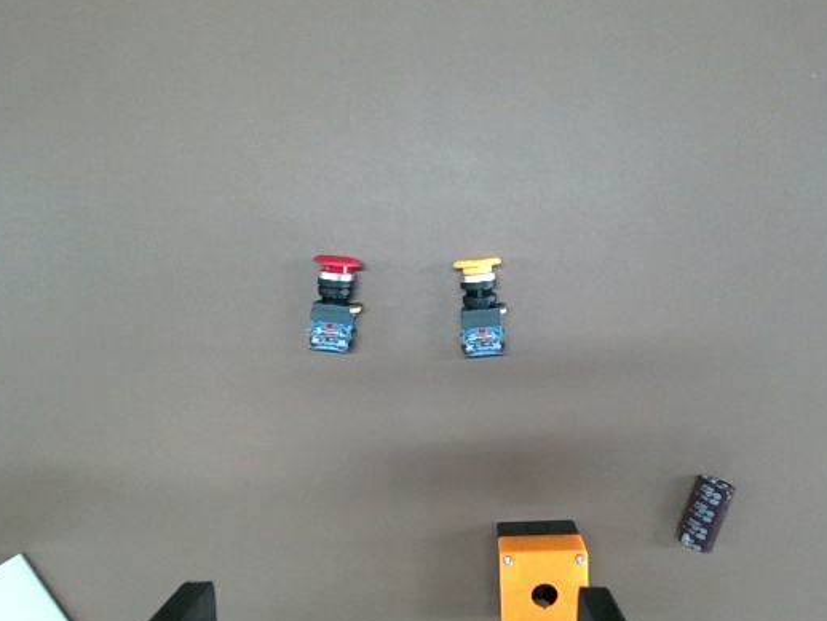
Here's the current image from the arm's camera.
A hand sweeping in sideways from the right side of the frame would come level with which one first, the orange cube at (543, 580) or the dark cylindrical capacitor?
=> the dark cylindrical capacitor
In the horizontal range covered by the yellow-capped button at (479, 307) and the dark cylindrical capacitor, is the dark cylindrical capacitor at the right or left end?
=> right
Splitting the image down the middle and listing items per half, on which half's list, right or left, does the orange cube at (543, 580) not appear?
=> left
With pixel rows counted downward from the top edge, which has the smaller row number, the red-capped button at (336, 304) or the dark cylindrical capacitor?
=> the red-capped button
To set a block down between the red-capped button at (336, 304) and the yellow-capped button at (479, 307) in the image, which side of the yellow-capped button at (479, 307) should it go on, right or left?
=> left
